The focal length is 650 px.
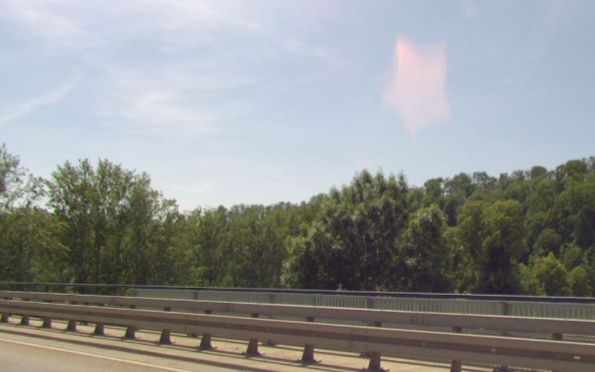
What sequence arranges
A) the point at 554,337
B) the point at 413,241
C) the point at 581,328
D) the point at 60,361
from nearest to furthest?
the point at 581,328
the point at 554,337
the point at 60,361
the point at 413,241

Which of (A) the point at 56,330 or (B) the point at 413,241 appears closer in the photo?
(A) the point at 56,330

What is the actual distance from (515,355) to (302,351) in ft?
16.0

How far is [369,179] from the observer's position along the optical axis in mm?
37768

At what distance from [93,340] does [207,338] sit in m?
2.28

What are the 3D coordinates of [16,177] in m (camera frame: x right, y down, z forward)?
(-33.64, -0.60, 84.78)

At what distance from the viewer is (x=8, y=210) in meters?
83.8

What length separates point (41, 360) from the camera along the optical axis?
1101cm

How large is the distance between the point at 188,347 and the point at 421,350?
542 centimetres

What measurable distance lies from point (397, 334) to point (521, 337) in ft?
5.37

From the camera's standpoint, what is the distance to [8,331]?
16.0 m

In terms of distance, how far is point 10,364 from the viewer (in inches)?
420

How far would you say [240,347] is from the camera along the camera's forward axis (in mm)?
11677

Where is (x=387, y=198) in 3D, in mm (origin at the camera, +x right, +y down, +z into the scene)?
(4933, 672, 34883)

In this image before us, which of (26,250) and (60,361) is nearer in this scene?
(60,361)

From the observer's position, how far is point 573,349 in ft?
20.1

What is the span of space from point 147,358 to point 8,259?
79.5 metres

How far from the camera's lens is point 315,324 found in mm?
8990

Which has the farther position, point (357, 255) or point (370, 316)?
point (357, 255)

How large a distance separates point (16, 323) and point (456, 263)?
24.1 metres

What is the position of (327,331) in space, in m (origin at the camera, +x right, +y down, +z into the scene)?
(0.42, 1.94, 8.80)

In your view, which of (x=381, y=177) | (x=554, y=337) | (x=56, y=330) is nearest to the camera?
(x=554, y=337)

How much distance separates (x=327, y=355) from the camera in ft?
33.5
